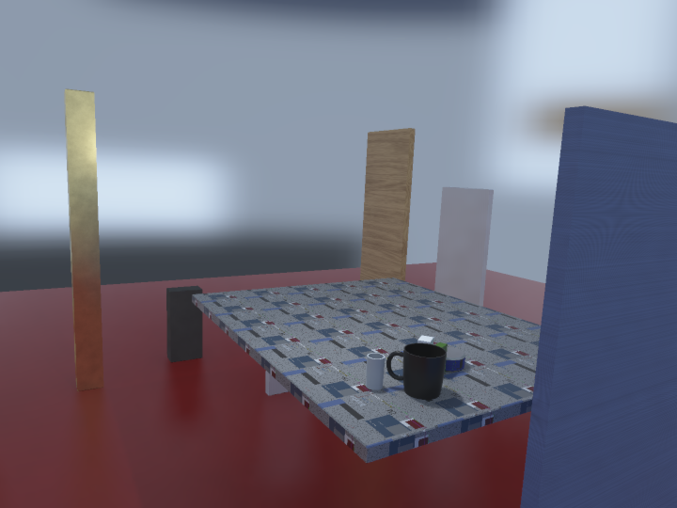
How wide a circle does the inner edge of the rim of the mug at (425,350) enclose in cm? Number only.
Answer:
8.3
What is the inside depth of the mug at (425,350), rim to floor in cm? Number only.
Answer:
8.3
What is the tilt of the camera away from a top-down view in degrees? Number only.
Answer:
81
